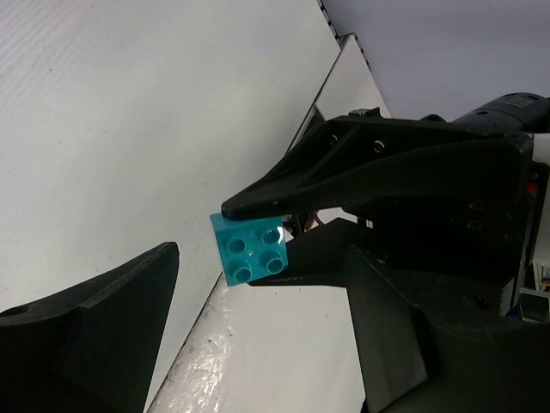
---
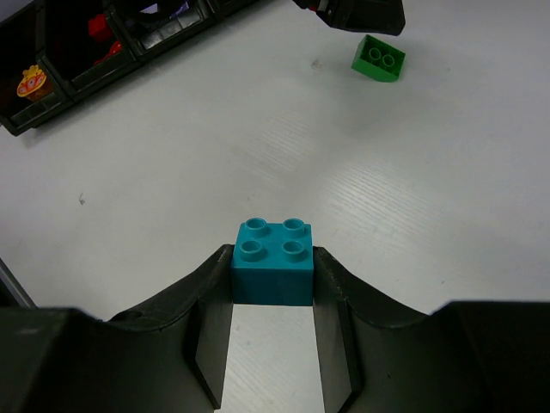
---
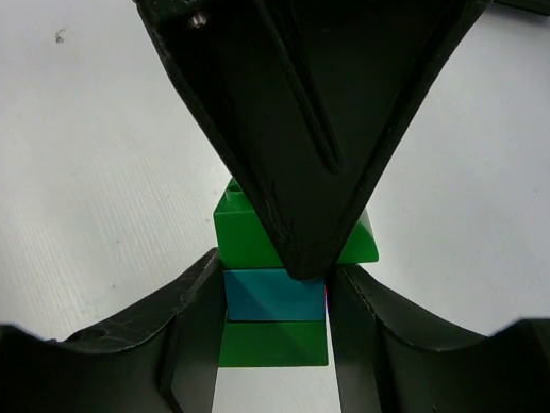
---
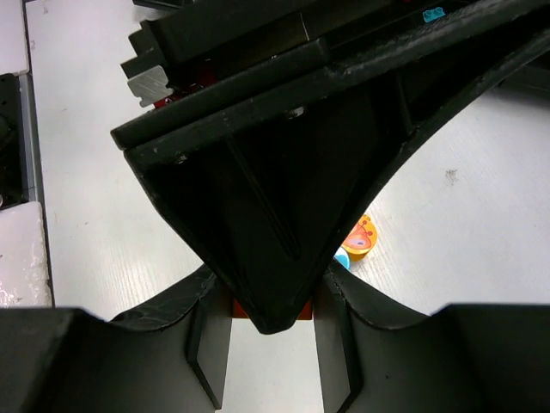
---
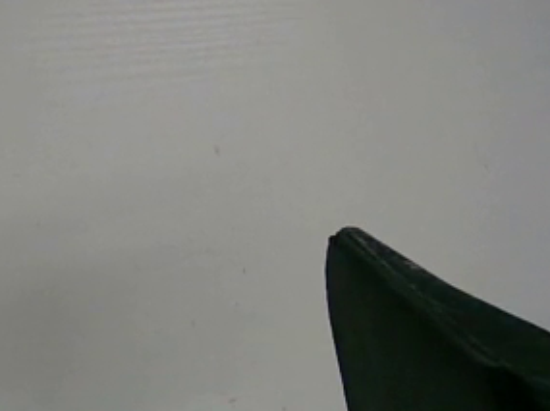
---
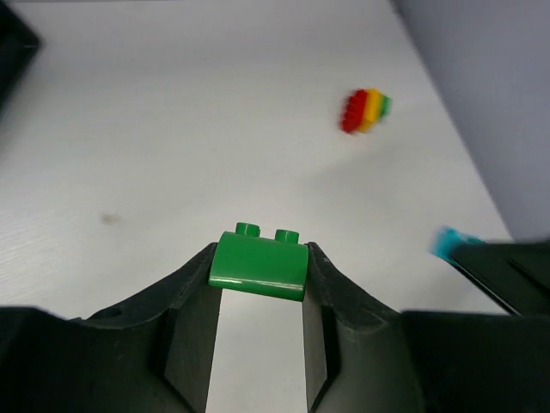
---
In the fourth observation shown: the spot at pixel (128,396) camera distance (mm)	48
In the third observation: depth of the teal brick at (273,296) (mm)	132
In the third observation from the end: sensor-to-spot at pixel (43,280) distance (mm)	339
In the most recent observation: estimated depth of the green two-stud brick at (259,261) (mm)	113
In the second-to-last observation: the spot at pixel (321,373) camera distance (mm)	455
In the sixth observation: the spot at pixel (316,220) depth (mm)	444
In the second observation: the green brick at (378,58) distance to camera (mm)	348
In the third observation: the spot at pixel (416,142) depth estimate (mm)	392
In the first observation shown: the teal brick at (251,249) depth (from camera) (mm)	155
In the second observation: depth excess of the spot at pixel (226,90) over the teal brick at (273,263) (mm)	303
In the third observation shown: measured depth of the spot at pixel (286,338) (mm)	137
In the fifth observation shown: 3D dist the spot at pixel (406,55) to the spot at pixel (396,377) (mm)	361
